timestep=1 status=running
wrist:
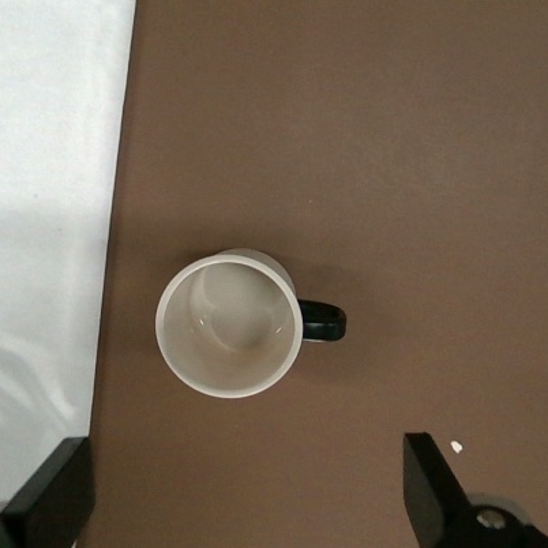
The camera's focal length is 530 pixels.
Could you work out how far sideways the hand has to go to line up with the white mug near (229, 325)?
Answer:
1.2 inches to the left
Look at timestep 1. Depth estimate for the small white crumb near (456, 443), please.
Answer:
17.0 inches
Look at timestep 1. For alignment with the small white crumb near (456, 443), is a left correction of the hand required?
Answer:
no
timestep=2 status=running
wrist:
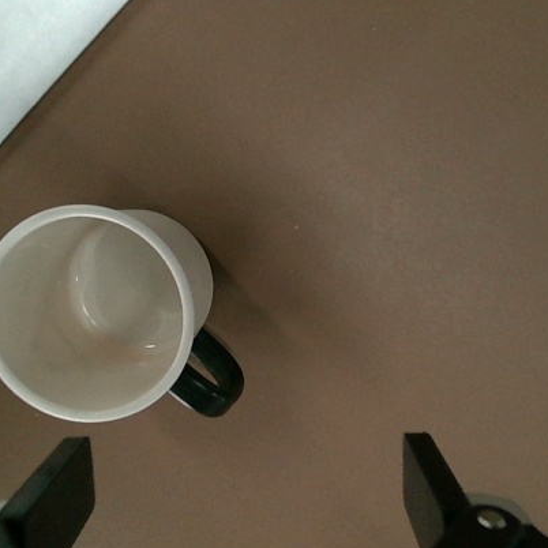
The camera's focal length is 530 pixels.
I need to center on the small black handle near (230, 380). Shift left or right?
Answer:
left
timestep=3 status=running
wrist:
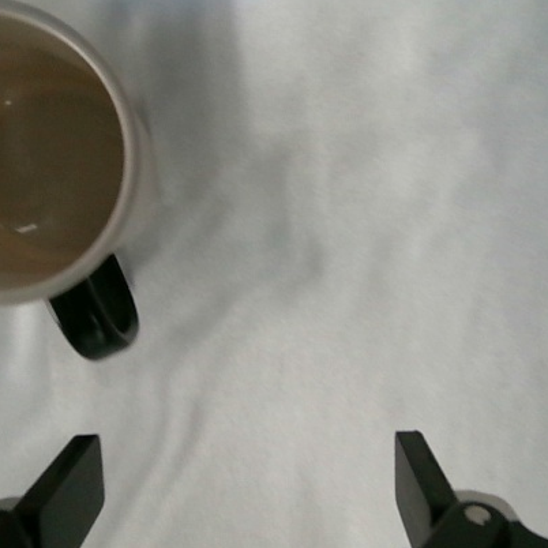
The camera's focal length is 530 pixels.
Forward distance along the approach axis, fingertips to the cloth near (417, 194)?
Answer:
4.1 inches
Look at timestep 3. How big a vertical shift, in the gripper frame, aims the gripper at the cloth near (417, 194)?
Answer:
3.0 inches up
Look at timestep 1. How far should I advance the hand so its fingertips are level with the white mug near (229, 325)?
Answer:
10.3 inches
